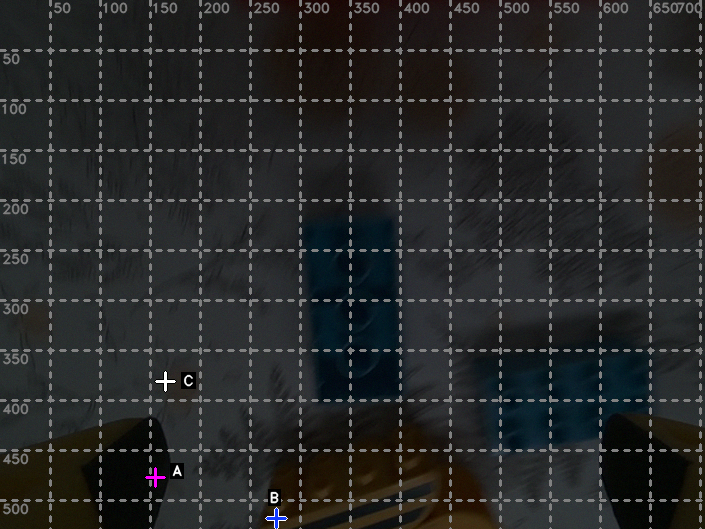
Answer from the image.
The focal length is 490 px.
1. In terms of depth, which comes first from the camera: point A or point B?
point A
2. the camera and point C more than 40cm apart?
no
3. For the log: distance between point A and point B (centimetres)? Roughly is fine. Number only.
9
